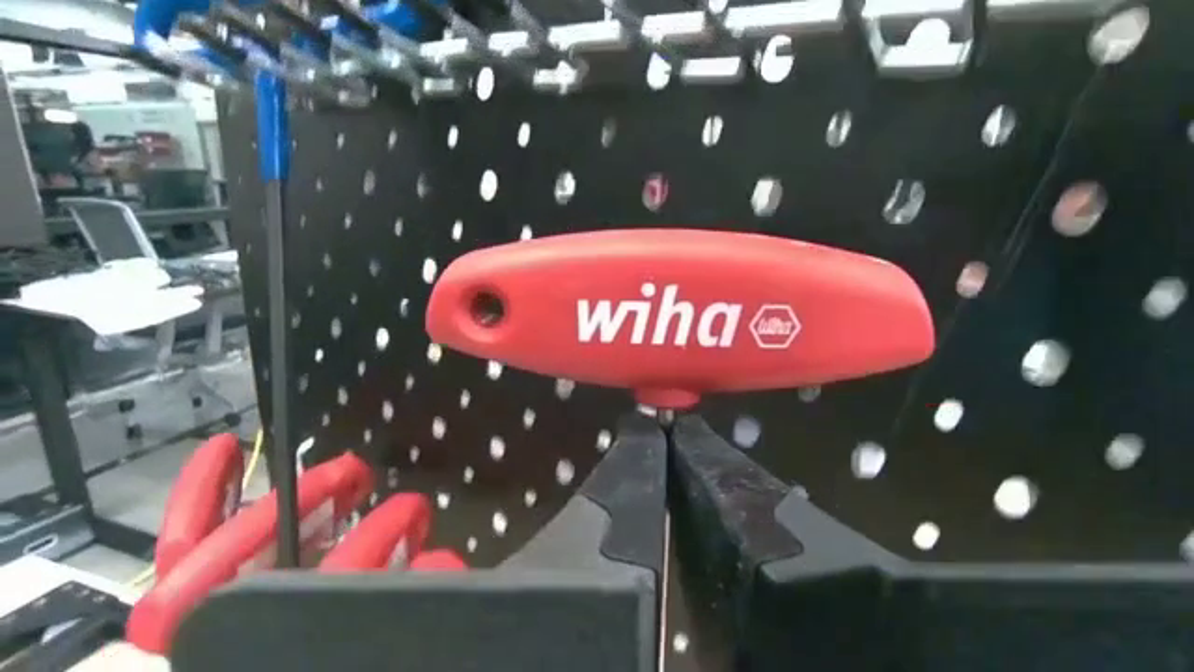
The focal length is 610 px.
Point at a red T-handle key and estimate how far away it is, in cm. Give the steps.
Position in the image: (678, 314)
Endpoints: (426, 319), (930, 319)
Span in the image = 930 - 426 = 504 px
Actual span ≈ 7.7 cm
Depth = focal length × actual span / span in the image = 610 × 7.7 / 504 = 9.3 cm
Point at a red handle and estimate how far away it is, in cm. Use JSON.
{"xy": [206, 493], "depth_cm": 18.1}
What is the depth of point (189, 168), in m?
3.421
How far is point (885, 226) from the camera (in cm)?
10.4
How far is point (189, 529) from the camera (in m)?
0.169
